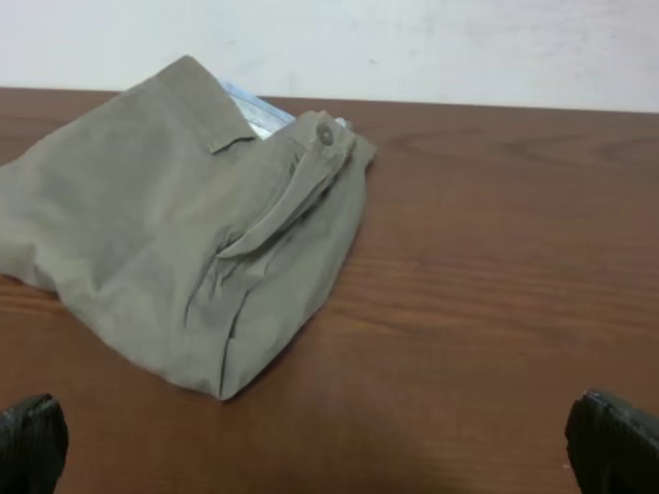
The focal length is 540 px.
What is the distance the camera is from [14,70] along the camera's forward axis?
58.5 centimetres

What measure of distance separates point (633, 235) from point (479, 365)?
200 millimetres

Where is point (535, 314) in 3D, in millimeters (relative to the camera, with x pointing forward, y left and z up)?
(347, -132, -43)

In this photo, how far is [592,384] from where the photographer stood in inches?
11.99

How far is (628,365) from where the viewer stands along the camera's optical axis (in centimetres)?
31.5

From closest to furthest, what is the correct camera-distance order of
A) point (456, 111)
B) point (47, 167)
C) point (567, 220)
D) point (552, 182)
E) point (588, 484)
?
point (588, 484), point (47, 167), point (567, 220), point (552, 182), point (456, 111)

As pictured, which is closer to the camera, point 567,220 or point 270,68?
point 567,220

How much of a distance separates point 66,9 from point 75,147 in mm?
251

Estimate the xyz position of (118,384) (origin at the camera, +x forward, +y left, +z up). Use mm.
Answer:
(290, 115, -74)

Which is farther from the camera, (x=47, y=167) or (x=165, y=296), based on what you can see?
(x=47, y=167)

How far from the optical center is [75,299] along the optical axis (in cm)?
28.8

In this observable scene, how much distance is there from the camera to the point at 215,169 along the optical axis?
405 mm

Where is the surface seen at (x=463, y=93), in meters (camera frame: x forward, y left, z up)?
(0.597, -0.149, 0.172)

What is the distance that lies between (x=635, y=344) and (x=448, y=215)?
0.523ft

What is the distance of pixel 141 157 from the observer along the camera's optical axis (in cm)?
41.1

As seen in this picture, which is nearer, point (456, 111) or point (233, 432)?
point (233, 432)

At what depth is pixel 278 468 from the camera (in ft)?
0.84

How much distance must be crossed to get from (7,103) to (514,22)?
548 millimetres

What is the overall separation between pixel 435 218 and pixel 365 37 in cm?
24.3

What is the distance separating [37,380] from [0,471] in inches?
9.62

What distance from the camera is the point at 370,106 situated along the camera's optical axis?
0.59 metres

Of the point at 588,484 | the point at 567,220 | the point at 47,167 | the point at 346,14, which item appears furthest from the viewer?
the point at 346,14

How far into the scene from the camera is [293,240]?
0.36 m
